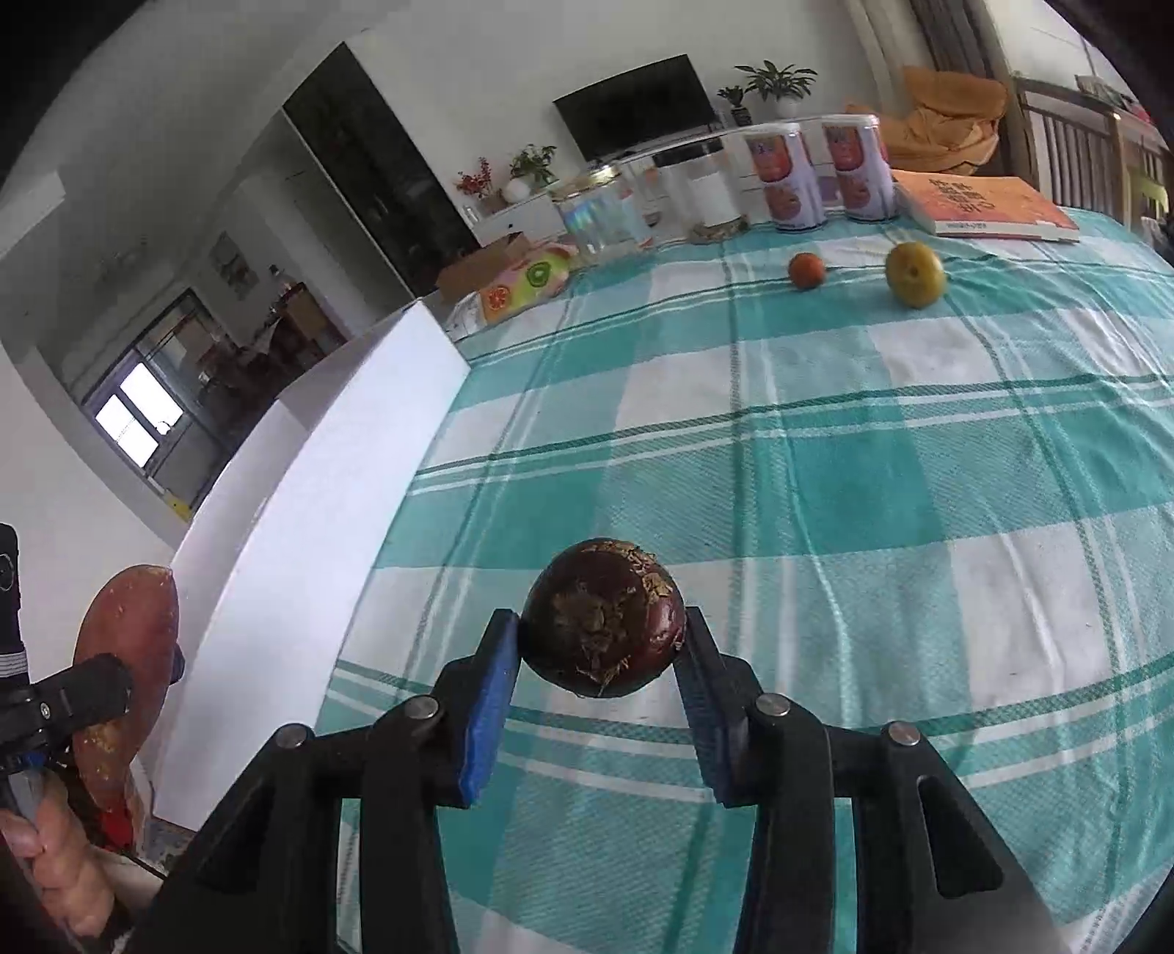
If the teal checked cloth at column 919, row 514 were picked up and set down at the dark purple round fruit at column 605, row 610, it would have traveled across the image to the left.
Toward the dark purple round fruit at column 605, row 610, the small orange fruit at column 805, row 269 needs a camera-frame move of 16 cm left, 21 cm down and 19 cm back.
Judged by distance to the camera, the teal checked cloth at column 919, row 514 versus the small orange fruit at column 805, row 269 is closer.
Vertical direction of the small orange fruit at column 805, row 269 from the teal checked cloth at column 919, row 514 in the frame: up
